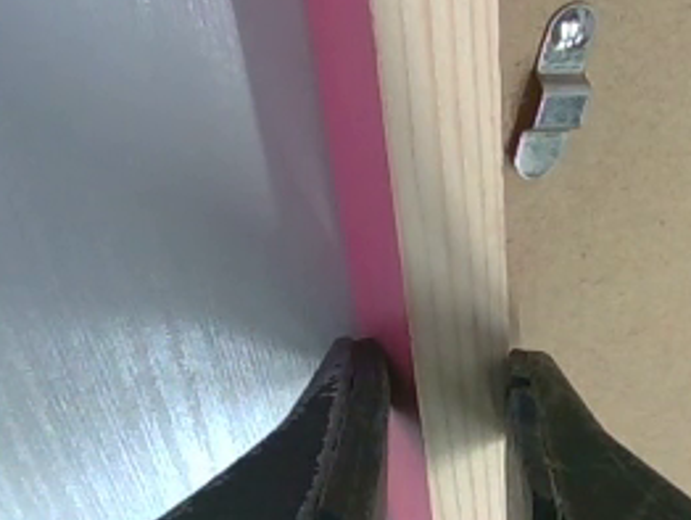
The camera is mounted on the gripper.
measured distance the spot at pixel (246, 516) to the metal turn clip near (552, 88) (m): 0.066
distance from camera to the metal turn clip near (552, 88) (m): 0.125
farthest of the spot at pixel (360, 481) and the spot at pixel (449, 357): spot at pixel (449, 357)
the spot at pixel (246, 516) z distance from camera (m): 0.086
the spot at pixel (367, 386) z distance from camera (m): 0.130
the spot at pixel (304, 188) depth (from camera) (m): 0.129
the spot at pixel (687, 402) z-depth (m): 0.187
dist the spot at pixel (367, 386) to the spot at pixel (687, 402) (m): 0.084
